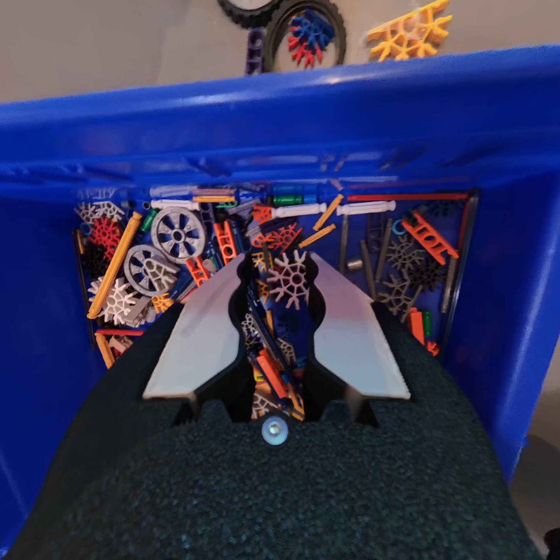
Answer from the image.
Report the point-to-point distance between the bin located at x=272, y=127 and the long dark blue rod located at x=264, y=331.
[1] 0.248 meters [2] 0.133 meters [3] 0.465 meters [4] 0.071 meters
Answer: 2
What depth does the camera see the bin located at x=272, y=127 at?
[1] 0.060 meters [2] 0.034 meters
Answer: 1
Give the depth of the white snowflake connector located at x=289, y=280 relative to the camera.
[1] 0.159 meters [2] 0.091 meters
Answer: 1
